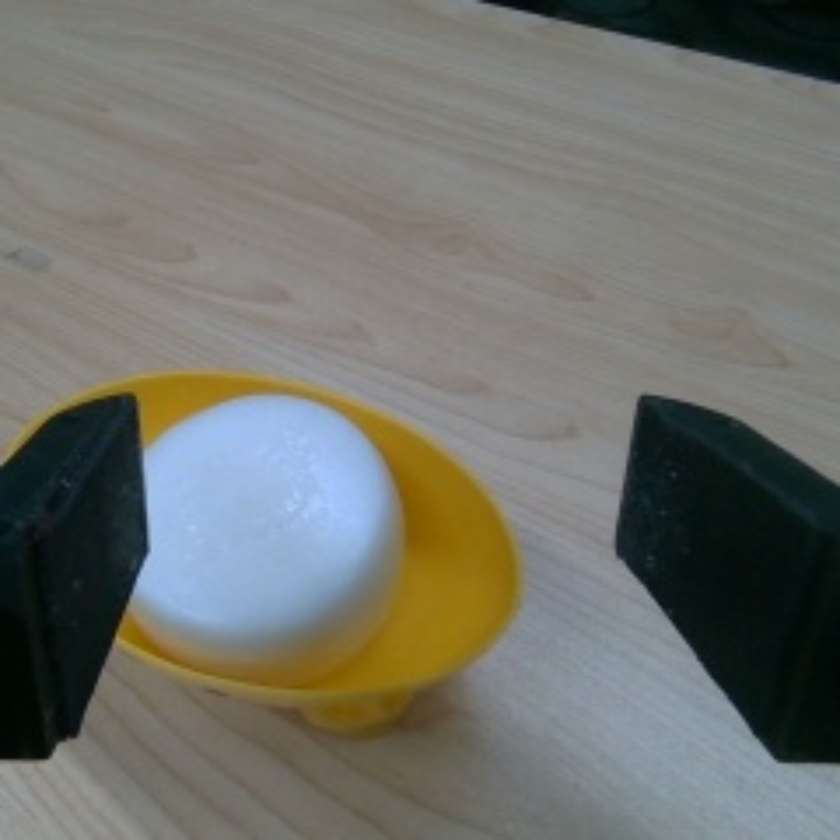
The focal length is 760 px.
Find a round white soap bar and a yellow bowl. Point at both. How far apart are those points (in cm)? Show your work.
Round white soap bar: pixel (267, 582), depth ≈ 15.5 cm
Yellow bowl: pixel (453, 610), depth ≈ 16.8 cm
Offset across the image ≈ 4.1 cm
Depth offset = 16.8 - 15.5 = 1.3 cm
Straight-line distance = sqrt(offset across the image^2 + depth offset^2) = sqrt(4.1^2 + 1.3^2) = 4.3 cm
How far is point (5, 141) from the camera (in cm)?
37.6
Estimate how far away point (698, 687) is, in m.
0.194
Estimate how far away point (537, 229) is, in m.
0.301
